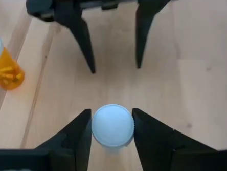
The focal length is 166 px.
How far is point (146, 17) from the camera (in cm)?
17.6
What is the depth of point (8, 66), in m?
0.20
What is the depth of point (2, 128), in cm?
20.5
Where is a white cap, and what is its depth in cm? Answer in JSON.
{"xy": [112, 126], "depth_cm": 9.8}
